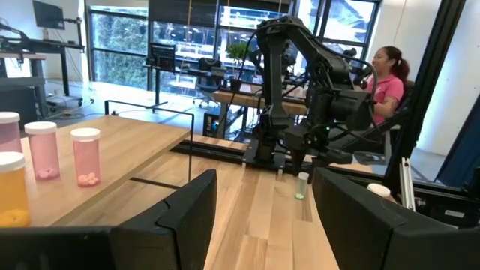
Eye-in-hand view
What's the range from the camera to the pink medicine bottle at (10, 145)?
(A) 0.276 m
(B) 0.514 m
Answer: A
Would a move to the left bring the gripper in line with the pink medicine bottle at (10, 145)?
(A) No
(B) Yes
Answer: B
